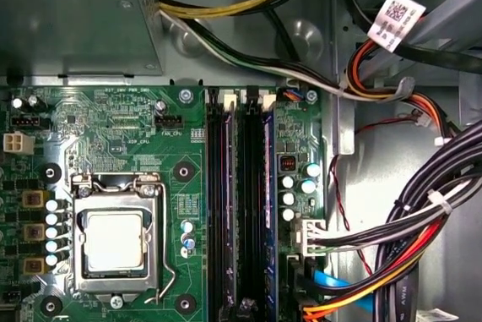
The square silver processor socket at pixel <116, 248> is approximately 0.032 m in width.
